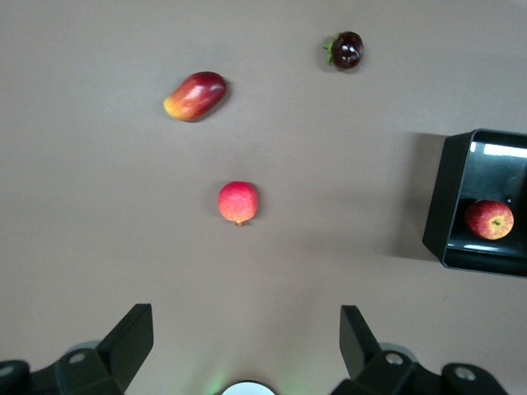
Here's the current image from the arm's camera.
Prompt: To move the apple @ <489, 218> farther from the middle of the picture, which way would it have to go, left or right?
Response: right

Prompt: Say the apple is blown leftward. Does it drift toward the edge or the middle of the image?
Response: the middle

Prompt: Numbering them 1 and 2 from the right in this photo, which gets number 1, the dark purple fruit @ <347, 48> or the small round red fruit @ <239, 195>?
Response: the dark purple fruit

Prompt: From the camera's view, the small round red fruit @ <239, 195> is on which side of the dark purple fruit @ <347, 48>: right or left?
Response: left

